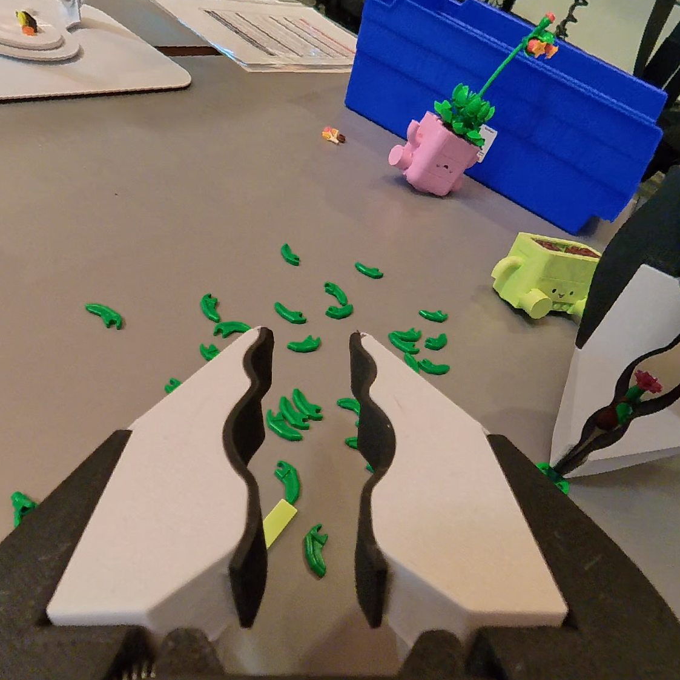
Question: Checking: how far is the surface at <587, 398> from my camera right now?
Answer: 0.210 metres

Question: Depth reading at the surface at <387, 650>?
Answer: 0.160 metres

Question: Is the surface at <314, 611> nearer to the point the photo was taken from than the surface at <347, 374>? Yes or no?
Answer: yes

Question: depth check: the surface at <185, 184> vs the surface at <433, 501>, which is farther
Answer: the surface at <185, 184>

Question: How much distance separates the camera from the surface at <628, 573>?
Answer: 0.068 metres

Question: How far from the surface at <628, 573> is the surface at <587, 398>?
Answer: 0.156 metres

